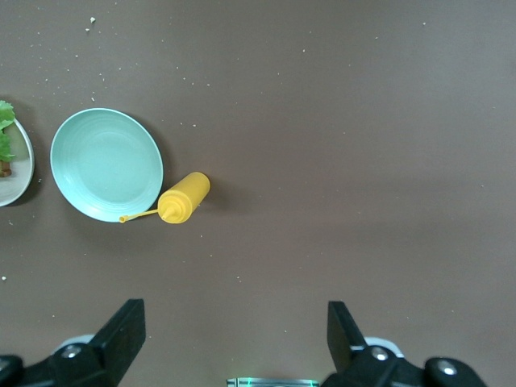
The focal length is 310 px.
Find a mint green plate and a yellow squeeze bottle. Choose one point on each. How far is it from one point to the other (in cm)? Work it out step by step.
Mint green plate: pixel (106, 164), depth ~ 55.4 cm
Yellow squeeze bottle: pixel (178, 201), depth ~ 41.1 cm
Difference in the image plane ~ 17.8 cm
Depth difference = 55.4 - 41.1 = 14.3 cm
Total distance = sqrt(difference in the image plane**2 + depth difference**2) = sqrt(17.8**2 + 14.3**2) = 22.8 cm
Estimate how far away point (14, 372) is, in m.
0.097
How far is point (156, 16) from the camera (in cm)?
49.1
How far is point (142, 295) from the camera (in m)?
0.626
